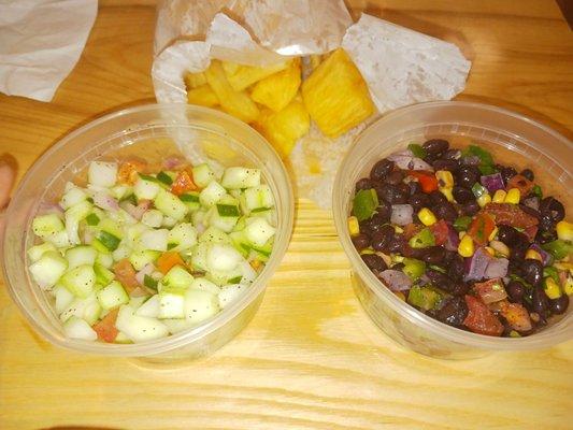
**I'd like the distance from the camera to the diced green pepper at (424, 298). In centimetres, please.**
35.0

**Need the closer of the diced cucumber at (139, 326) and the yellow fried food at (337, 95) to the camera.**
diced cucumber

**how far is the plastic container at (459, 132) from the diced cucumber at (139, 326) in real life
In centimetres, please.**
16.7

**Please report the distance between the lens and the diced tomato at (510, 215). In centimetres, please.**
37.2

